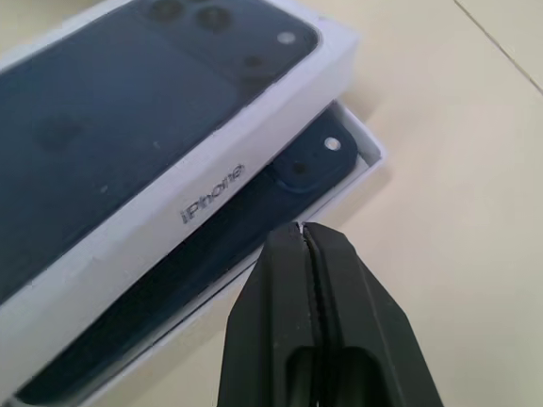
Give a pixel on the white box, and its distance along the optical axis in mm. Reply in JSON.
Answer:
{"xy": [363, 177], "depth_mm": 174}

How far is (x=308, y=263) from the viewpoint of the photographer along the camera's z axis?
75 mm

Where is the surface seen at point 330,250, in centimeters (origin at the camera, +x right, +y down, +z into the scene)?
(1.2, 1.0, 7.6)

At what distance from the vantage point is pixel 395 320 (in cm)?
6.4

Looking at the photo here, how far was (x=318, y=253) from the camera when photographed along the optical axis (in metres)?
0.076

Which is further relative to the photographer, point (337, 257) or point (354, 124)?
point (354, 124)

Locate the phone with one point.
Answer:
(245, 215)

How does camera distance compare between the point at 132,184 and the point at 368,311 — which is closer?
the point at 368,311

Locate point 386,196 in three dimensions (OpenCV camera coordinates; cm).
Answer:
(5.3, -0.3, 17.4)

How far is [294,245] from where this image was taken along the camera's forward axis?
0.078 meters

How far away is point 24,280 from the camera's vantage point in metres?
0.101

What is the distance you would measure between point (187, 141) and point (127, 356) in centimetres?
8.0

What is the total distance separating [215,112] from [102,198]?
4.7 centimetres

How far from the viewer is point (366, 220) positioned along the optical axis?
6.61 inches

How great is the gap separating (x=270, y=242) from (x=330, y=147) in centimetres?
10.3

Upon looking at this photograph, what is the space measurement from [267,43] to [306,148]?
0.155ft

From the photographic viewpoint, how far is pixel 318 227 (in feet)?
0.281

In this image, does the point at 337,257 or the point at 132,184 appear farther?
the point at 132,184

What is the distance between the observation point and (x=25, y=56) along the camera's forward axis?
14.6cm
